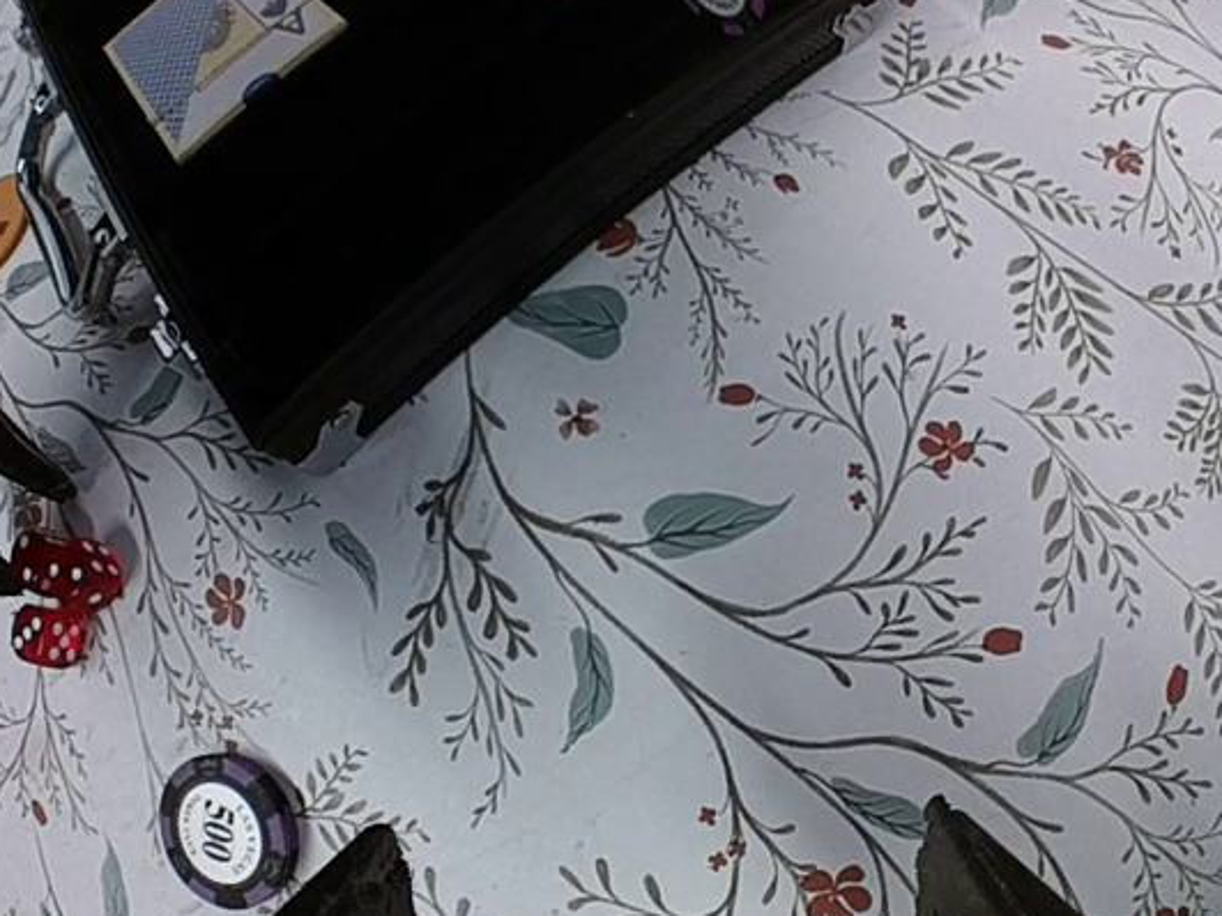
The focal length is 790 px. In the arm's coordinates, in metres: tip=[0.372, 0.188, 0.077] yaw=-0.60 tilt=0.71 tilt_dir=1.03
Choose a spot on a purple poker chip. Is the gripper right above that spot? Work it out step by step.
Purple poker chip: at (228, 825)
Going straight down, the gripper lands at: (682, 787)
Gap right in the picture: about -0.110 m
Gap up in the picture: about -0.015 m
Picture right, in the arm's axes = (cos(yaw), sin(yaw)) = (cos(-0.60), sin(-0.60)) = (0.825, -0.565)
Picture up, in the arm's axes = (-sin(yaw), cos(yaw)) = (0.565, 0.825)
Move = gap right * picture right + gap up * picture up = -0.110 * (0.825, -0.565) + (-0.015) * (0.565, 0.825) = (-0.099, 0.050) m
Target = tip + move = (0.372, 0.188) + (-0.099, 0.050) = (0.273, 0.238) m
Distance to move = sqrt((-0.099)^2 + 0.050^2) = 0.111 m
Lined up (within 0.02 m)? 0.111 >= 0.02, so no
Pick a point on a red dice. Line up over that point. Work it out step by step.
Red dice: at (49, 638)
Going straight down, the gripper lands at: (682, 787)
Gap right in the picture: about -0.168 m
Gap up in the picture: about 0.028 m
Picture right, in the arm's axes = (cos(yaw), sin(yaw)) = (cos(-0.60), sin(-0.60)) = (0.825, -0.565)
Picture up, in the arm's axes = (-sin(yaw), cos(yaw)) = (0.565, 0.825)
Move = gap right * picture right + gap up * picture up = -0.168 * (0.825, -0.565) + 0.028 * (0.565, 0.825) = (-0.123, 0.118) m
Target = tip + move = (0.372, 0.188) + (-0.123, 0.118) = (0.249, 0.306) m
Distance to move = sqrt((-0.123)^2 + 0.118^2) = 0.170 m
Lined up before moving (within 0.02 m)? 0.170 >= 0.02, so no
